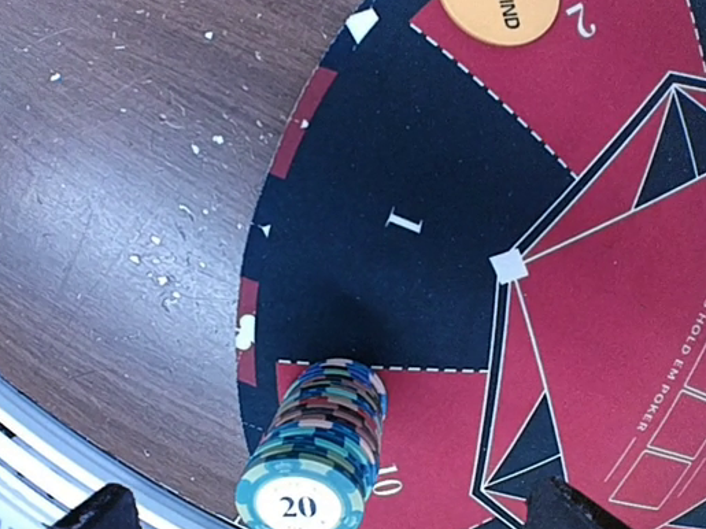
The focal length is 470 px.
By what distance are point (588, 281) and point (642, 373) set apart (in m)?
0.060

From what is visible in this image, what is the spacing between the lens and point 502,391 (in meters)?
0.190

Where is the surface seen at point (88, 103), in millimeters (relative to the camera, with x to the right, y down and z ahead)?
(-109, -68, 164)

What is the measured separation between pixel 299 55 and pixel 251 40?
0.064 feet

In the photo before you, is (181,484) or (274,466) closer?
(274,466)

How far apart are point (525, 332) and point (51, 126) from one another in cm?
22.0

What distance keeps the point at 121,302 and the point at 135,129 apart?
74 mm

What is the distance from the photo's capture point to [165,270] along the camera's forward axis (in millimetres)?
181

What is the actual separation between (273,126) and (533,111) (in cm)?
10.0

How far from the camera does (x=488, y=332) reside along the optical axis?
0.184 m

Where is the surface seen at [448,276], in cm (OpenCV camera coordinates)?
(3.7, 0.4, 17.9)

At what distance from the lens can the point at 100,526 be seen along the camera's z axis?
72mm

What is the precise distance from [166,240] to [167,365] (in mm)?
56

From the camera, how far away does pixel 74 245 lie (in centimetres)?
17.8

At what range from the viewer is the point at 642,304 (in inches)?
7.14

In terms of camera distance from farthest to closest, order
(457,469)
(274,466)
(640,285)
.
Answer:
(457,469)
(640,285)
(274,466)

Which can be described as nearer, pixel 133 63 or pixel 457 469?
pixel 133 63

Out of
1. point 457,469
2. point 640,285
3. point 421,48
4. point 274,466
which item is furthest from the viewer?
point 457,469

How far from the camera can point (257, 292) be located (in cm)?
18.0

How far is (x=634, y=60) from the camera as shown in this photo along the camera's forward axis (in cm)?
15.8

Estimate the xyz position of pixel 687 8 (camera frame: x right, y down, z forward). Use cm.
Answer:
(15.2, -11.4, 15.1)

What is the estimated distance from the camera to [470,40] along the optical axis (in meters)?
0.158

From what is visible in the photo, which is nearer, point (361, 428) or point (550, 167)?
point (361, 428)
